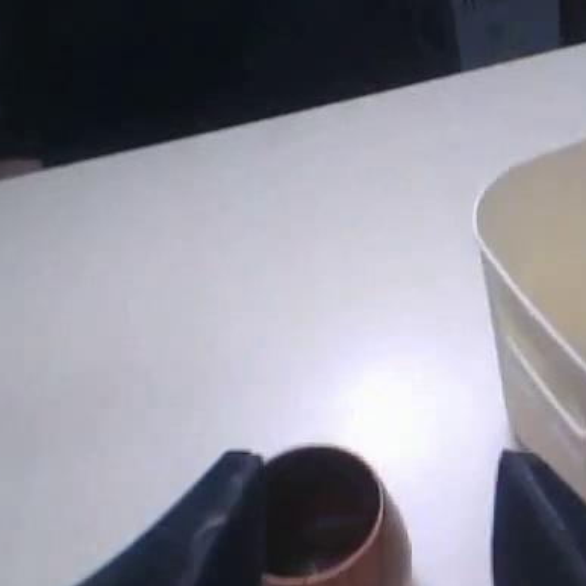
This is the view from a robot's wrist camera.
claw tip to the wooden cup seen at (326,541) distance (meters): 0.252
